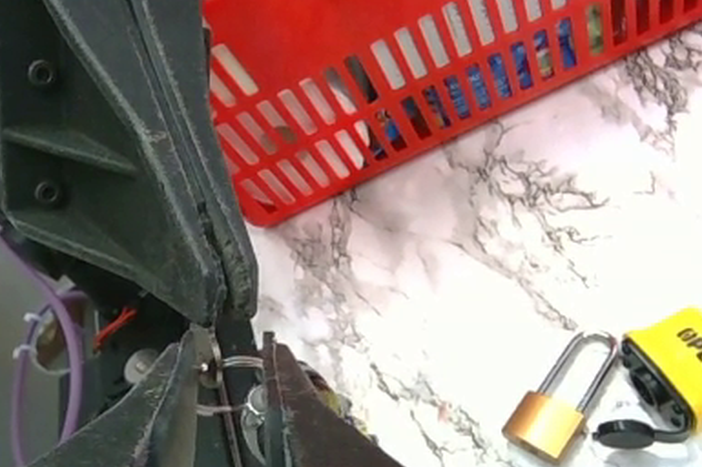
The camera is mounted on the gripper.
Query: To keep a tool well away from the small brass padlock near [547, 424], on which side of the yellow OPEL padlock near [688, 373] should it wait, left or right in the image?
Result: right
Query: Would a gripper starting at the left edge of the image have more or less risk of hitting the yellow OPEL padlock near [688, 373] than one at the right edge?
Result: less
